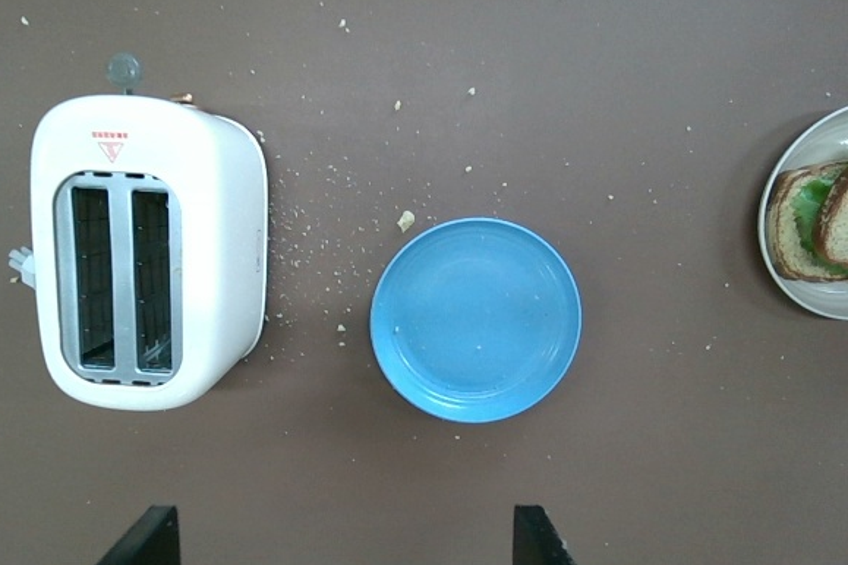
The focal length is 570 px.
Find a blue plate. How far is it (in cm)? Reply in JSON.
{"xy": [476, 319], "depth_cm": 55.2}
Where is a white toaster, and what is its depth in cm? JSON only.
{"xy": [151, 249], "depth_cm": 41.2}
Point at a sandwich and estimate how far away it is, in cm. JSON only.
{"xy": [797, 226], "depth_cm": 50.5}
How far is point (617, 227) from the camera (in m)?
0.54
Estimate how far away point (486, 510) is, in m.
0.60
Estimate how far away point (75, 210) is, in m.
0.39
